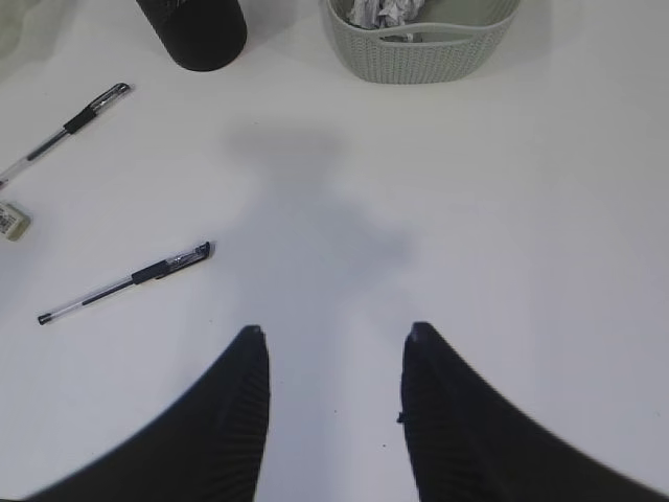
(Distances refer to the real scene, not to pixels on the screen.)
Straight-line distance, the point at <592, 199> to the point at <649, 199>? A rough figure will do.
about 2 in
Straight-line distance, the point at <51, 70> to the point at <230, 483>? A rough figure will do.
about 21 in
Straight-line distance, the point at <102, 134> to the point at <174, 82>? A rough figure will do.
about 3 in
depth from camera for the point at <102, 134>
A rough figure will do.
about 19 in
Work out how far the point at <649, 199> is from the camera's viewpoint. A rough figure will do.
about 17 in
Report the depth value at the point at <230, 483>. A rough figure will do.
about 3 in
